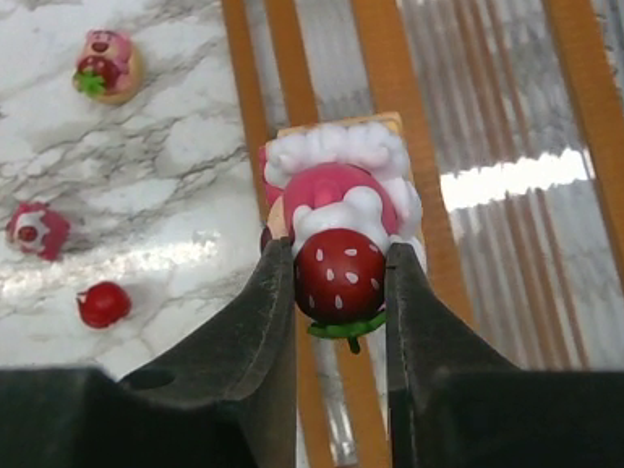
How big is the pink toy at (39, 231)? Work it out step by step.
True size ≈ 4.5 cm
Endpoints: (11, 217), (63, 243)
Apparent size = √((63 − 11)² + (243 − 217)²) = 58 px
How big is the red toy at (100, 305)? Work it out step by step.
True size ≈ 3.7 cm
Endpoints: (80, 316), (126, 293)
Apparent size = √((126 − 80)² + (316 − 293)²) = 51 px
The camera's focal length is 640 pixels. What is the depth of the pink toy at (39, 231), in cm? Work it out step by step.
Depth = focal length × true size / apparent size = 640 × 4.5 / 58 = 49.7 cm
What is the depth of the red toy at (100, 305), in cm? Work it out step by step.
Depth = focal length × true size / apparent size = 640 × 3.7 / 51 = 46.4 cm
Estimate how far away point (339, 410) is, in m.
0.510
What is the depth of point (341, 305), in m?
0.132
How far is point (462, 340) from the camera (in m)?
0.087
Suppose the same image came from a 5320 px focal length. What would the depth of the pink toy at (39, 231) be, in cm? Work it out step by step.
Depth = focal length × true size / apparent size = 5320 × 4.5 / 58 = 412.8 cm
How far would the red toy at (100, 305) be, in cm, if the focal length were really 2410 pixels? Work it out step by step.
Depth = focal length × true size / apparent size = 2410 × 3.7 / 51 = 174.8 cm
